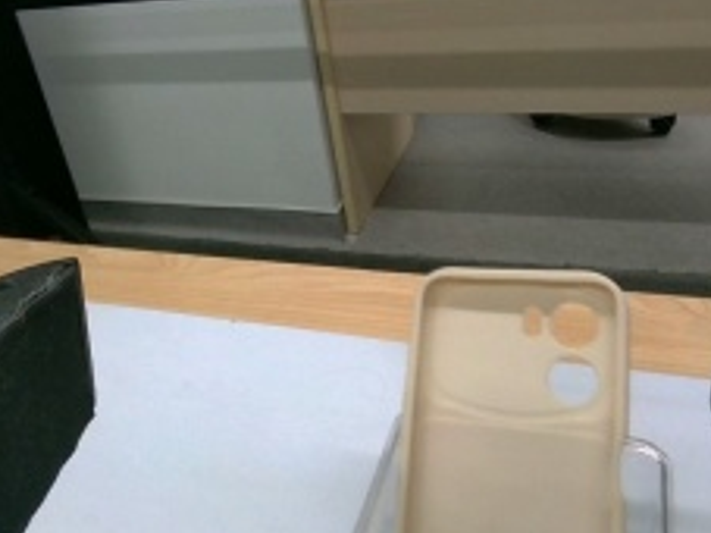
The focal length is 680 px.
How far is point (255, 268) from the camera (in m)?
0.549
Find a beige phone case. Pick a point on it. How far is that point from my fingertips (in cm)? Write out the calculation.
Where the fingertips would meet: pixel (393, 279), depth ≈ 11.2 cm
Beige phone case: pixel (515, 421), depth ≈ 25.6 cm
Ahead = object depth - fingertip depth = 25.6 - 11.2 = 14.4 cm
Right of the fingertips ≈ 5.7 cm
Down from the fingertips ≈ 6.2 cm
Straight-line distance = √(ahead² + right² + down²) = √(14.4² + 5.7² + 6.2²) = 16.7 cm
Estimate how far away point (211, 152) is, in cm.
169.0
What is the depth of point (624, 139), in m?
1.926
